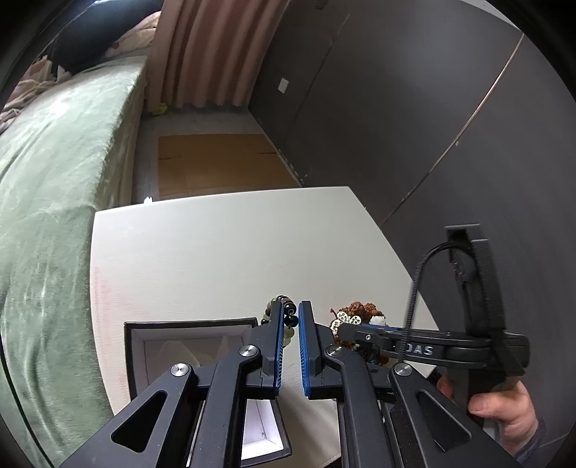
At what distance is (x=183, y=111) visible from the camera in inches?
47.70

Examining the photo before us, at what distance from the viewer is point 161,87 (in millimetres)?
933

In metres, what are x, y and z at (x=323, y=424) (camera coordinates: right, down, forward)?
(0.035, 0.178, 0.173)

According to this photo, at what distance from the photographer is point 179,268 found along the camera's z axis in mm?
219

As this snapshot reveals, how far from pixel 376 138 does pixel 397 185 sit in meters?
0.20

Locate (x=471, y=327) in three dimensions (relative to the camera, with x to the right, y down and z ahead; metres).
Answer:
(0.128, 0.055, 0.110)

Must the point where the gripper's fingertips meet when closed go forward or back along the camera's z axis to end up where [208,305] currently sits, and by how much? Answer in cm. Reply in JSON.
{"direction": "forward", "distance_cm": 8.0}

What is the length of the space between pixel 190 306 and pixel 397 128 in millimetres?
778

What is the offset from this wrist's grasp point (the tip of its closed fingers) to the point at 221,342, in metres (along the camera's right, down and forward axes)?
(-0.063, 0.050, 0.054)

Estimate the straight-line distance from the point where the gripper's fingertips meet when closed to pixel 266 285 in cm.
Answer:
12.0

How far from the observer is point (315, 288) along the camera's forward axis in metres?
0.27

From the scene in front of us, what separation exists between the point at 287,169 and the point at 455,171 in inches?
34.65

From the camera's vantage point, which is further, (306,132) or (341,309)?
(306,132)

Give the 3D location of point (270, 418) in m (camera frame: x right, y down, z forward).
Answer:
(-0.014, 0.128, 0.133)

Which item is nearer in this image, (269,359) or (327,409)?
(269,359)

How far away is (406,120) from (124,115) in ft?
2.91

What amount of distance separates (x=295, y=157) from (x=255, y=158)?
0.22 metres

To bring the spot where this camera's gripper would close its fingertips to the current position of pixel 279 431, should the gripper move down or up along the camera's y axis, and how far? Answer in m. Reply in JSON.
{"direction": "down", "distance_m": 0.095}

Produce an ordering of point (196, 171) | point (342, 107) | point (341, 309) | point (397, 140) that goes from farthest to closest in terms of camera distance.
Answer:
point (196, 171) > point (342, 107) > point (397, 140) > point (341, 309)

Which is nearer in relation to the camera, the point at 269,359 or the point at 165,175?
the point at 269,359

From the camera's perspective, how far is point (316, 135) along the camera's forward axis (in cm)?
95.9

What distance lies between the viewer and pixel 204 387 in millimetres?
63

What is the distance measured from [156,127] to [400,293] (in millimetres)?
1482

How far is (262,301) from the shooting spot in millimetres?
235

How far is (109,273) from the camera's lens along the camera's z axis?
0.594 ft

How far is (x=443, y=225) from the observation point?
55.6 centimetres

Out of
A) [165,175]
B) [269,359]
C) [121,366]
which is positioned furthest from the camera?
[165,175]
